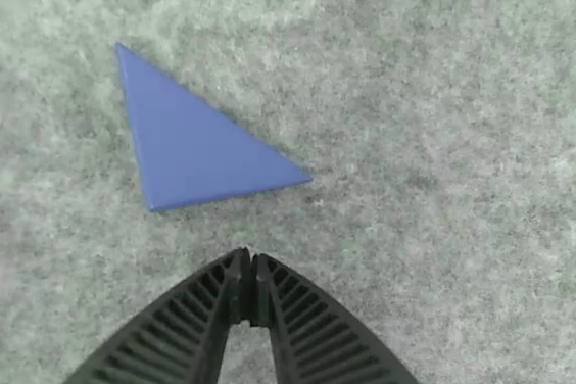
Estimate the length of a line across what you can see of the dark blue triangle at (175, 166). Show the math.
Real size ≈ 3.3 cm
Edge pixels: (148, 207), (215, 109)
Apparent size = √((215 − 148)² + (207 − 109)²) = 119 px
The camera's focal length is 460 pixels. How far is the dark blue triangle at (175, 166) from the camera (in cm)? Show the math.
Distance from the camera = focal length × real size ÷ apparent size = 460 × 3.3 ÷ 119 = 12.8 cm
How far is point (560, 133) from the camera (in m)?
0.158
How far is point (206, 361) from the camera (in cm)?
9.4
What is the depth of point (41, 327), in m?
0.127
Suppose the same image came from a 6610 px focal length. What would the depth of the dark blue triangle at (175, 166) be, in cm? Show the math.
Distance from the camera = focal length × real size ÷ apparent size = 6610 × 3.3 ÷ 119 = 183.3 cm
